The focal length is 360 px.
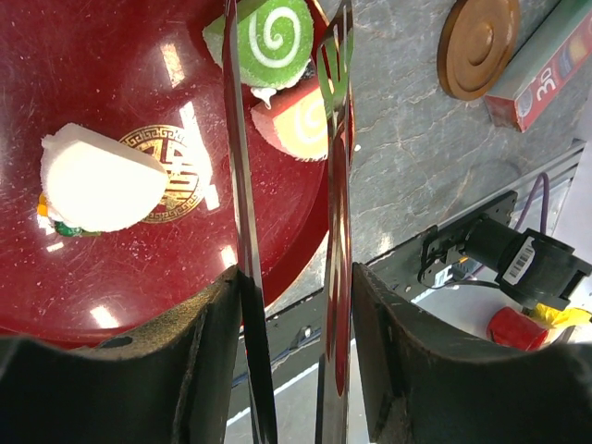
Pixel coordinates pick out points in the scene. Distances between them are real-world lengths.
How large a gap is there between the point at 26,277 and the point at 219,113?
16.3cm

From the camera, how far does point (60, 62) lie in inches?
7.48

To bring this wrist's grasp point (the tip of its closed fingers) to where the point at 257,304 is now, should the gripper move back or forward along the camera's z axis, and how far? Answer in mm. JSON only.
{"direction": "back", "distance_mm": 25}

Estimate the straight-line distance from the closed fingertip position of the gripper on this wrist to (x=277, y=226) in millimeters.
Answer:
178

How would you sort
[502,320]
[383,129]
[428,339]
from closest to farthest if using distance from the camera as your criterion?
[428,339]
[383,129]
[502,320]

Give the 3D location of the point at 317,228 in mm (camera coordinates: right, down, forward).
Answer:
(15, 5, 332)

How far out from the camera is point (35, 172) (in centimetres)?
20.6

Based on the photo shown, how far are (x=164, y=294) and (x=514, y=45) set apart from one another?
0.45 m

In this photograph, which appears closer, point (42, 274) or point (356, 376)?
point (42, 274)

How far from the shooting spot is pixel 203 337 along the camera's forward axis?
8.5 cm

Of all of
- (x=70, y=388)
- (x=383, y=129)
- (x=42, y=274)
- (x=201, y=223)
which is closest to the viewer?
(x=70, y=388)

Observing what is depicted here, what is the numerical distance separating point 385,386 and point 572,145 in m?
0.70

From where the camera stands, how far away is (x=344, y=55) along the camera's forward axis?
0.15 metres

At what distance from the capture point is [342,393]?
0.422 feet

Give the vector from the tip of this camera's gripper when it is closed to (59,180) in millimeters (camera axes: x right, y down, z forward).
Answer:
(-122, -41, 34)

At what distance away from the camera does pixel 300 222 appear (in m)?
0.34

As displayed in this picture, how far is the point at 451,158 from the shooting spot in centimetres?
43.0

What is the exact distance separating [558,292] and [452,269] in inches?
5.67

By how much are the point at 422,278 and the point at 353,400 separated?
228 millimetres

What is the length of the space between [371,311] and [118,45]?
0.20 metres

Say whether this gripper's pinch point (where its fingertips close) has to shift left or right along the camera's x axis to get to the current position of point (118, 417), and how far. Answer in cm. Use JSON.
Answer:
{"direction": "left", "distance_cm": 2.5}

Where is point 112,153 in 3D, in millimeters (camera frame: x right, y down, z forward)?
(-101, -37, 192)

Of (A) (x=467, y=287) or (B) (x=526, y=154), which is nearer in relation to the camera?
(B) (x=526, y=154)

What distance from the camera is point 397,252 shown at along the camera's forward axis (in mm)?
453

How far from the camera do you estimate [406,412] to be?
7.1 cm

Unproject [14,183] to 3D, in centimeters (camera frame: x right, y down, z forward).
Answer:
(-16.2, -2.2, 20.3)

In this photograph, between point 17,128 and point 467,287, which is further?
point 467,287
